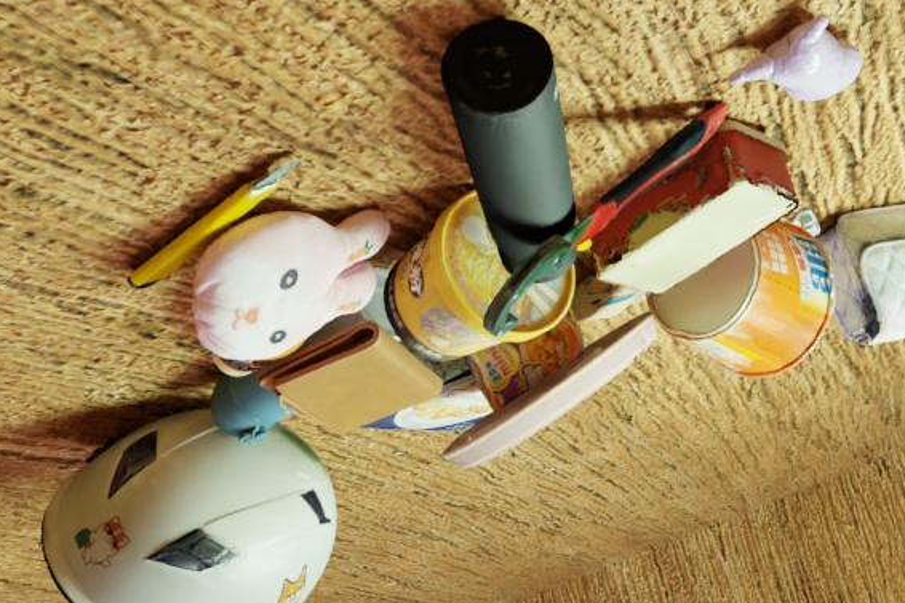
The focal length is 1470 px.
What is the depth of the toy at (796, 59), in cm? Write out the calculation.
Edges: (734, 85), (823, 16)
True size parallel to the image plane ≈ 8.1 cm
Apparent size = √((823 - 734)² + (85 - 16)²) = 113 px
Distance = focal length · true size / apparent size = 1470 · 8.1 / 113 = 105.4 cm
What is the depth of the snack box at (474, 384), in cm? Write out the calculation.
Edges: (367, 426), (580, 336)
True size parallel to the image plane ≈ 23.0 cm
Apparent size = √((580 - 367)² + (426 - 336)²) = 231 px
Distance = focal length · true size / apparent size = 1470 · 23.0 / 231 = 146.4 cm
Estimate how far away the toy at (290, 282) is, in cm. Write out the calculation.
Edges: (196, 336), (386, 217)
True size parallel to the image plane ≈ 15.9 cm
Apparent size = √((386 - 196)² + (336 - 217)²) = 224 px
Distance = focal length · true size / apparent size = 1470 · 15.9 / 224 = 104.3 cm
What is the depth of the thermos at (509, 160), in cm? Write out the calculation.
Edges: (483, 22), (549, 239)
True size parallel to the image plane ≈ 15.1 cm
Apparent size = √((549 - 483)² + (239 - 22)²) = 227 px
Distance = focal length · true size / apparent size = 1470 · 15.1 / 227 = 97.8 cm
